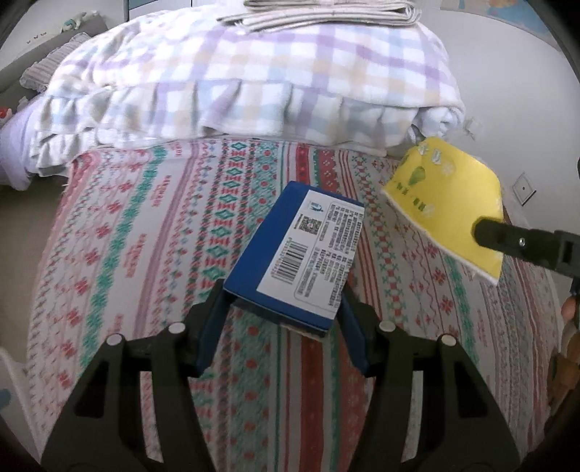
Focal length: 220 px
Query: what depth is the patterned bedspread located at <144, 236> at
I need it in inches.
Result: 6.3 in.
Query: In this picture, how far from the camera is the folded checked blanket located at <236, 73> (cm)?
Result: 16.3 cm.
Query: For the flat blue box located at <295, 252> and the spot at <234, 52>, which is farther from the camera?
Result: The spot at <234, 52>.
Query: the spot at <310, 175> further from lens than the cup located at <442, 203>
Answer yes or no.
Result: Yes.
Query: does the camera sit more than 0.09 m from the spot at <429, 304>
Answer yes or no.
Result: Yes.
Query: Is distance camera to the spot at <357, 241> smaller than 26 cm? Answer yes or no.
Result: Yes.
